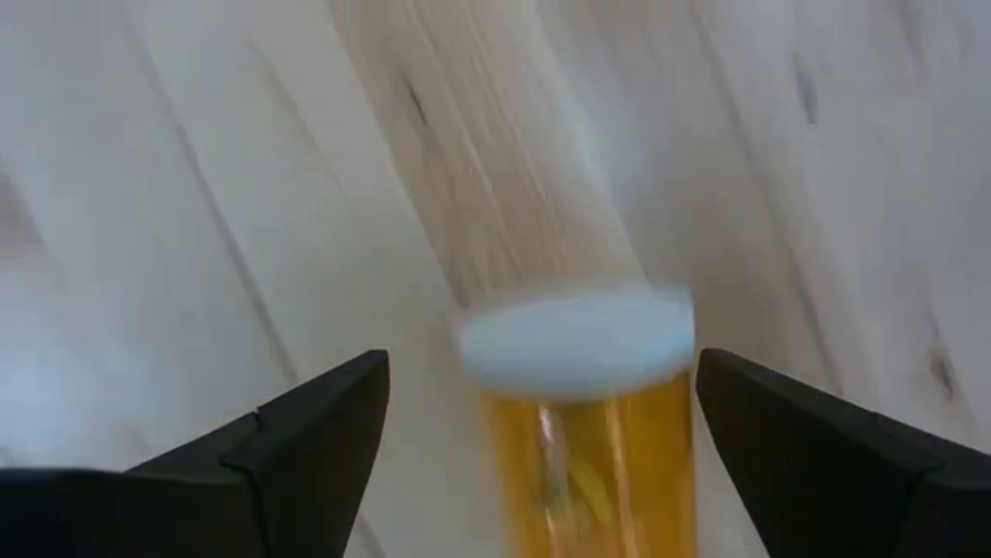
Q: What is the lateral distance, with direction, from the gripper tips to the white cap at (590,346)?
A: 1.0 cm right
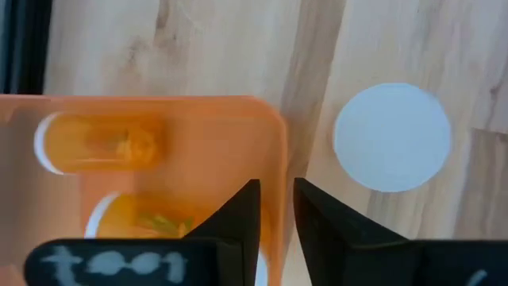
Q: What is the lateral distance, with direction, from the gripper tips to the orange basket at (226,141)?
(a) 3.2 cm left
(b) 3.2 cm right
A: a
